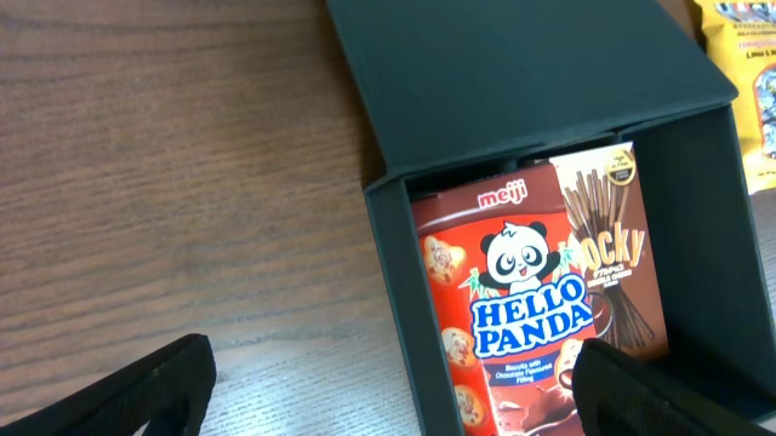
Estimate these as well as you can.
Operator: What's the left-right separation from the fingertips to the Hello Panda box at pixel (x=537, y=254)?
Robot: Right by 2.6 inches
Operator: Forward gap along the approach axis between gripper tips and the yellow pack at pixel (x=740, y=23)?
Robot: 10.1 inches
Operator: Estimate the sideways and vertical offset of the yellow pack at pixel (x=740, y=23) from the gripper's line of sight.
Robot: Right by 10.3 inches and up by 2.9 inches
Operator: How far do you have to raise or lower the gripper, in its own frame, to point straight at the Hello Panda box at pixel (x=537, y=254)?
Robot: Down by 0.9 inches
